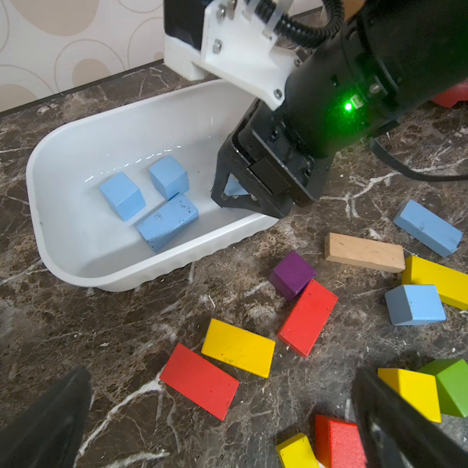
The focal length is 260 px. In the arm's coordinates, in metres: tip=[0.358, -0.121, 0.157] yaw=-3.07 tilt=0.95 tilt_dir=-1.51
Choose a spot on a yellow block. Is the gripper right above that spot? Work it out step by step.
Yellow block: pixel (236, 346)
Spot straight below the gripper: (220, 380)
Offset right in the picture ≈ 0.014 m
Offset up in the picture ≈ 0.024 m
Picture right, in the arm's axes = (cos(yaw), sin(yaw)) = (cos(-3.07), sin(-3.07)) = (-0.997, -0.072)
Picture up, in the arm's axes = (-sin(yaw), cos(yaw)) = (0.072, -0.997)
Move = offset right × picture right + offset up × picture up = 0.014 × (-0.997, -0.072) + 0.024 × (0.072, -0.997) = (-0.012, -0.025) m
Target = tip + move = (0.358, -0.121) + (-0.012, -0.025) = (0.346, -0.146) m
Length of the move = √((-0.012)² + (-0.025)²) = 0.028 m
Lined up (within 0.02 m)? 0.028 ≥ 0.02, so no
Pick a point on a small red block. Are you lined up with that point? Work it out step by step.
Small red block: pixel (202, 382)
Spot straight below the gripper: (220, 380)
Offset right in the picture ≈ -0.015 m
Offset up in the picture ≈ -0.001 m
Picture right, in the arm's axes = (cos(yaw), sin(yaw)) = (cos(-3.07), sin(-3.07)) = (-0.997, -0.072)
Picture up, in the arm's axes = (-sin(yaw), cos(yaw)) = (0.072, -0.997)
Move = offset right × picture right + offset up × picture up = -0.015 × (-0.997, -0.072) + (-0.001) × (0.072, -0.997) = (0.015, 0.002) m
Target = tip + move = (0.358, -0.121) + (0.015, 0.002) = (0.373, -0.119) m
Length of the move = √(0.015² + 0.002²) = 0.015 m
Lined up (within 0.02 m)? 0.015 < 0.02, so yes
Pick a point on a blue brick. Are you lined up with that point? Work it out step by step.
Blue brick: pixel (426, 226)
Spot straight below the gripper: (220, 380)
Offset right in the picture ≈ 0.219 m
Offset up in the picture ≈ 0.135 m
Picture right, in the arm's axes = (cos(yaw), sin(yaw)) = (cos(-3.07), sin(-3.07)) = (-0.997, -0.072)
Picture up, in the arm's axes = (-sin(yaw), cos(yaw)) = (0.072, -0.997)
Move = offset right × picture right + offset up × picture up = 0.219 × (-0.997, -0.072) + 0.135 × (0.072, -0.997) = (-0.209, -0.150) m
Target = tip + move = (0.358, -0.121) + (-0.209, -0.150) = (0.149, -0.271) m
Length of the move = √((-0.209)² + (-0.150)²) = 0.257 m
Lined up (within 0.02 m)? 0.257 ≥ 0.02, so no
